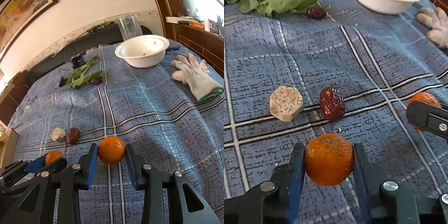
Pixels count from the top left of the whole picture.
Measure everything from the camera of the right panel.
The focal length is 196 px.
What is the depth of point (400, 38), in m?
0.266
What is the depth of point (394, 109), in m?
0.180
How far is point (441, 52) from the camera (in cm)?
25.0
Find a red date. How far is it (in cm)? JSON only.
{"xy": [332, 103], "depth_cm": 15.8}
